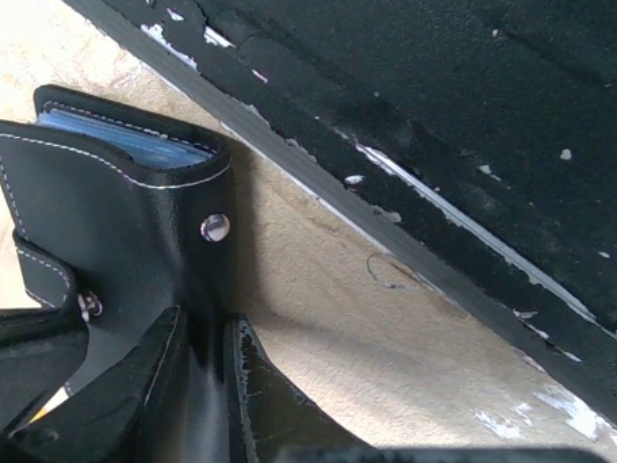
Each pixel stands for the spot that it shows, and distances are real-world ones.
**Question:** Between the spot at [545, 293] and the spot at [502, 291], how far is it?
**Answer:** 0.7 centimeters

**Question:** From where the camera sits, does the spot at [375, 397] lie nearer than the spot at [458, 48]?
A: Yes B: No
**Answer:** B

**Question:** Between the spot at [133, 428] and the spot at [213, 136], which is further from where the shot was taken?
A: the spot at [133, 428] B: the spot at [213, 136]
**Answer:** B

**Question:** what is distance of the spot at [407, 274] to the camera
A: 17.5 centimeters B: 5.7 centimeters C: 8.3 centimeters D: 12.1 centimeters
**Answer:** D

